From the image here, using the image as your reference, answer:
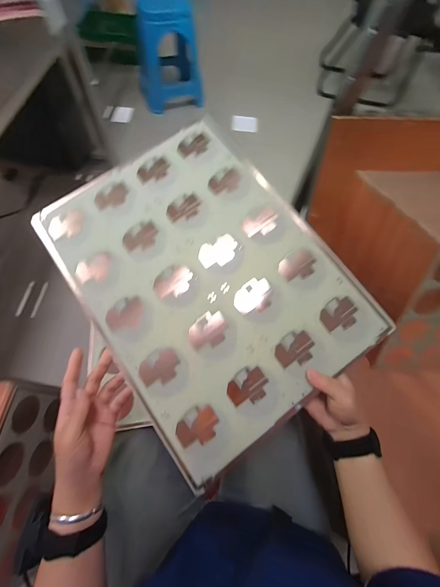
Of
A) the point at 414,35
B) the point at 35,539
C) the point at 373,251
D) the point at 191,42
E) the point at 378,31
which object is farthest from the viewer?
the point at 414,35

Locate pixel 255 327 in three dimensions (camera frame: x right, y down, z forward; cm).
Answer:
(4.8, 4.6, 35.9)

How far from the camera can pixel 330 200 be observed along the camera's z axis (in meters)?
0.64

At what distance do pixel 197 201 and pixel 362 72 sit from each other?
39.6 cm

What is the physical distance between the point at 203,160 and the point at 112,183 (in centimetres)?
15.1

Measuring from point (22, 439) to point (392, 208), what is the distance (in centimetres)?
84.8

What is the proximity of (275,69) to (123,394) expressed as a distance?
2182 mm

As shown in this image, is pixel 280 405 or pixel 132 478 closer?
pixel 280 405

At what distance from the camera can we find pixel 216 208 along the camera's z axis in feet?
1.31

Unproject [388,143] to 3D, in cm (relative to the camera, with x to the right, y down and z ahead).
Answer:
(37.1, -33.1, 56.7)

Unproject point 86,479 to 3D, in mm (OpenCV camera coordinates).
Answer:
(-164, 229, 329)

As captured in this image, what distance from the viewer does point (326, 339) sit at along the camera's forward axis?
35.6cm

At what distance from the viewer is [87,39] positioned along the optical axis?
150.4 centimetres

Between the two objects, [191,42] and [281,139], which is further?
[281,139]

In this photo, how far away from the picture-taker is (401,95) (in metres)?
1.59

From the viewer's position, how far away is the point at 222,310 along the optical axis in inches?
14.35

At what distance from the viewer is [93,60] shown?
163.1 cm

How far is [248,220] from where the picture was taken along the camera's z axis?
0.39m

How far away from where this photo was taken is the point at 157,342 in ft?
1.17

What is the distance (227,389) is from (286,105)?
211.5 cm

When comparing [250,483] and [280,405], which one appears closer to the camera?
[280,405]

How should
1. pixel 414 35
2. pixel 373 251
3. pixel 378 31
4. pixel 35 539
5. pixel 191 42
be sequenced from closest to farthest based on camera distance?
pixel 35 539
pixel 378 31
pixel 373 251
pixel 191 42
pixel 414 35

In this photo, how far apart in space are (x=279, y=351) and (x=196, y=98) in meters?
1.70
